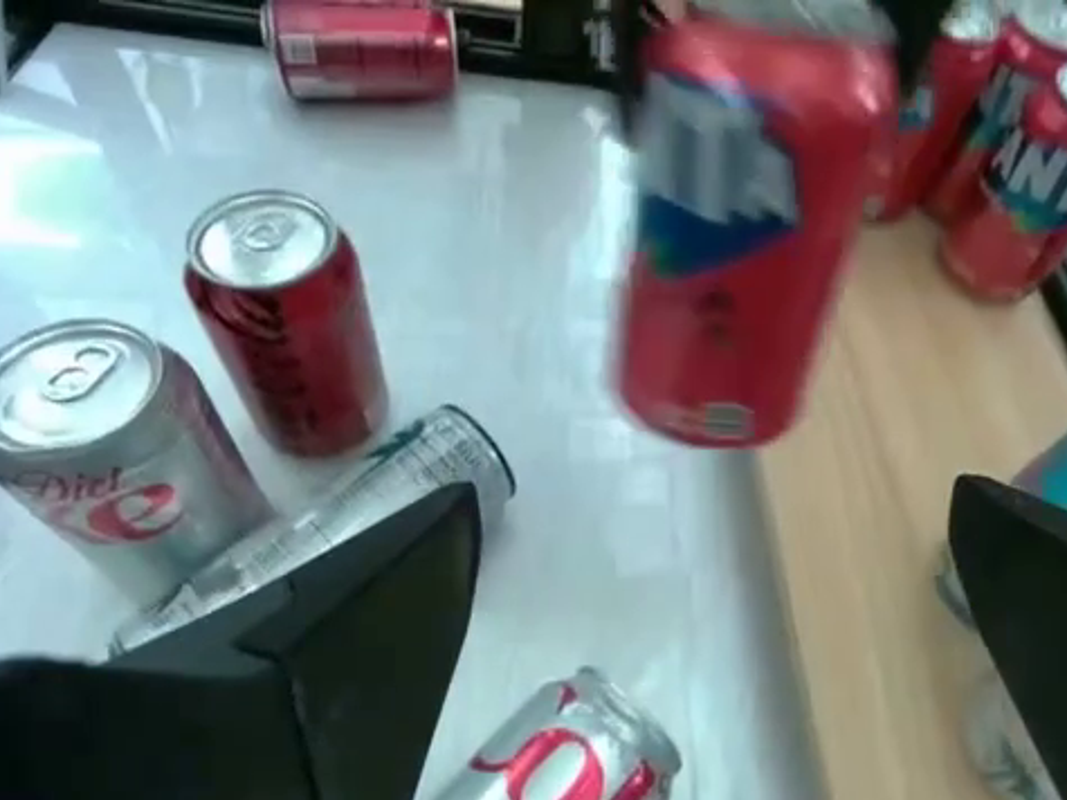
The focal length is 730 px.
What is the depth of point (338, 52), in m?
0.474
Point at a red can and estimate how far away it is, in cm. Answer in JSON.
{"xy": [277, 315], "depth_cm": 27.3}
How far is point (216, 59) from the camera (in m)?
0.525
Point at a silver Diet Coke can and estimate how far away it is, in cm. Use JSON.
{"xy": [84, 450], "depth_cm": 22.3}
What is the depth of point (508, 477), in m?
0.335
